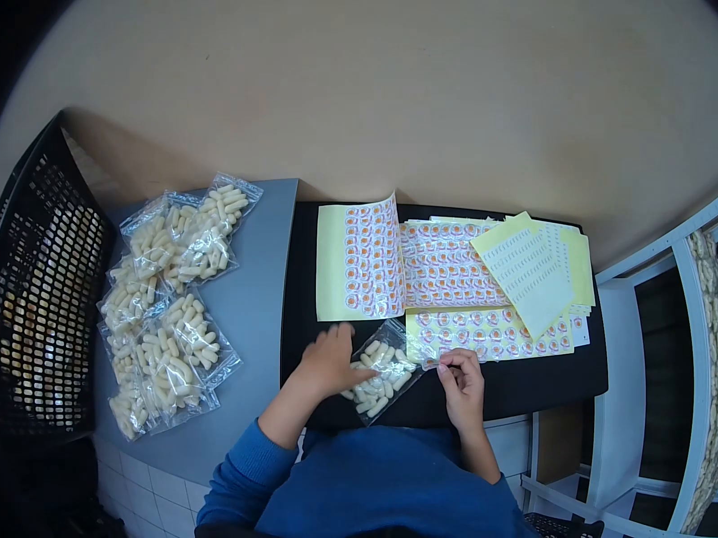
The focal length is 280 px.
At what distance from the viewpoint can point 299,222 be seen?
43.9 cm

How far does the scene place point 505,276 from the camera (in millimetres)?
429

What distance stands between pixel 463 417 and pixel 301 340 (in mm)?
247

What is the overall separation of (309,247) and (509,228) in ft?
1.198

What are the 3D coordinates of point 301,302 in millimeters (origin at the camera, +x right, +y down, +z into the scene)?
(-87, 49, 409)

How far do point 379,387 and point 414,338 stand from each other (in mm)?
94

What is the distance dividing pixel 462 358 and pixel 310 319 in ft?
0.759

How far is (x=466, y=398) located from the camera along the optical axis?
30.0 centimetres

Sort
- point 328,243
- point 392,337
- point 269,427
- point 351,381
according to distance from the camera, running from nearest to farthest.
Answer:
point 269,427
point 351,381
point 392,337
point 328,243

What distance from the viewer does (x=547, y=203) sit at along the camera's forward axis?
511mm

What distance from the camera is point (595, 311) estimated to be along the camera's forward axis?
1.377ft

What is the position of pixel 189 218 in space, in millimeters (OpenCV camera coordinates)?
(-291, -88, 402)

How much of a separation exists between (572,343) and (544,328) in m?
0.077

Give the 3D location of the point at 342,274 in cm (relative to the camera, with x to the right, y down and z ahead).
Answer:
(-2.6, 0.9, 44.9)

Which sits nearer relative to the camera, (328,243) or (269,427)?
(269,427)

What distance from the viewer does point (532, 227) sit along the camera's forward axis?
466 millimetres

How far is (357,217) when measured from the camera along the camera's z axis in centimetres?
49.2

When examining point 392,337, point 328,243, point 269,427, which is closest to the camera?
point 269,427

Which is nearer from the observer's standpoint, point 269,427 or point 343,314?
point 269,427

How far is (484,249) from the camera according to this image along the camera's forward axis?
444 mm

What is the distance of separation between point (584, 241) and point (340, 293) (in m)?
0.540

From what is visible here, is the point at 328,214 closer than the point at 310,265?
No

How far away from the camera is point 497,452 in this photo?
1.024m
